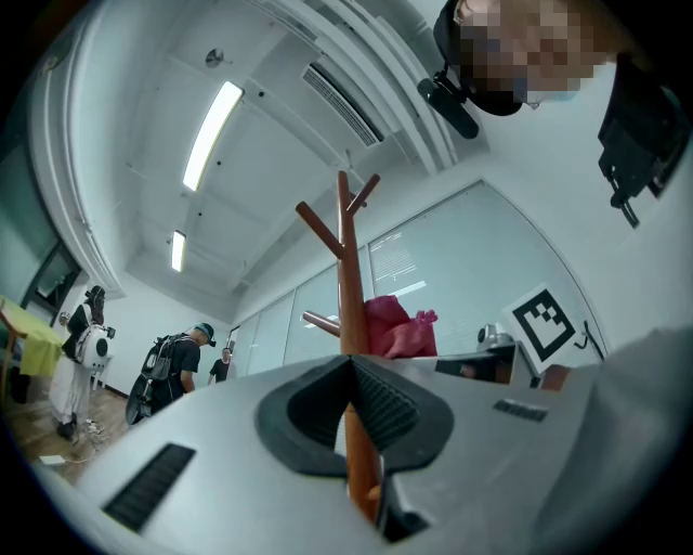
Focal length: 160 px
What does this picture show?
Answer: A fisheye view from a gripper shows its dark jaws around a brown wooden stand with peg-like branches, with a pinkish-red cloth behind it and several people in a white room.
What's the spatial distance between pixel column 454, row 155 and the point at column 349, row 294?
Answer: ~1.51 m
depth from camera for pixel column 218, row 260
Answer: ~2.68 m
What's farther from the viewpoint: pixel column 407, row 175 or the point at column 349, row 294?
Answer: Pixel column 407, row 175
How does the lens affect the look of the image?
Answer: Strong fisheye distortion with dark corners
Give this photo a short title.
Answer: Gripper at a wooden coat rack
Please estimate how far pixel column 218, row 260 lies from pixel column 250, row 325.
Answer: ~1.48 m
